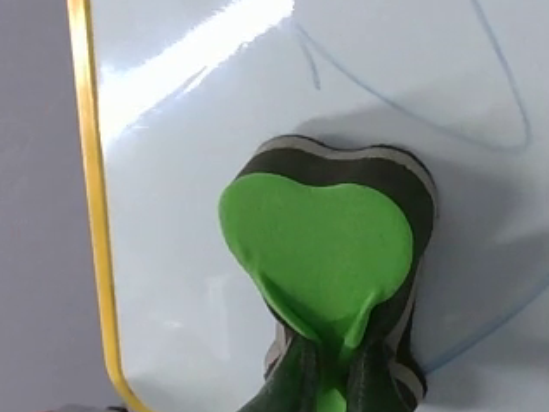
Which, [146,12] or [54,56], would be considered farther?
[54,56]

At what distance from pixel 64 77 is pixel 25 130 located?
0.176 ft

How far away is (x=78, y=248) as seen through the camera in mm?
580

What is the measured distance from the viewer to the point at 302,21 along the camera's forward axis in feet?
0.526

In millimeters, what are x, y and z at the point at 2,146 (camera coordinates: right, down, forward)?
(-211, -45, 570)

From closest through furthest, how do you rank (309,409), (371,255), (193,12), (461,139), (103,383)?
(309,409) → (371,255) → (461,139) → (193,12) → (103,383)

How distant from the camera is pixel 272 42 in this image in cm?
16.6

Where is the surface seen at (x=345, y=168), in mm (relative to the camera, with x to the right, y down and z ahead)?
(14, -7, 136)

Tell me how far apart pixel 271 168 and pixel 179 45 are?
61 mm

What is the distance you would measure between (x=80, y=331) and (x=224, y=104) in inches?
17.48

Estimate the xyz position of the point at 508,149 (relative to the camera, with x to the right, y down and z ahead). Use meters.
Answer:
(0.051, -0.012, 0.146)

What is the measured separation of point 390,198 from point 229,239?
35mm

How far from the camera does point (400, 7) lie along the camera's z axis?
14.8cm

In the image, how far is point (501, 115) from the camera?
14.4cm

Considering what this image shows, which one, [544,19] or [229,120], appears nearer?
[544,19]

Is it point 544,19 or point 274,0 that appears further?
point 274,0

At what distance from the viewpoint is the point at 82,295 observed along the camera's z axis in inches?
22.80

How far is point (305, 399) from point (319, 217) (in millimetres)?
37

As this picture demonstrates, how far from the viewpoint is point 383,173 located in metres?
0.133

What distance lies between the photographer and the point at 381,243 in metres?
0.128

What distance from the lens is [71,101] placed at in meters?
0.584

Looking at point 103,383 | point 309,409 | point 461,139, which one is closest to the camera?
point 309,409

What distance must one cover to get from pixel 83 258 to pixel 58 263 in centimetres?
2.0
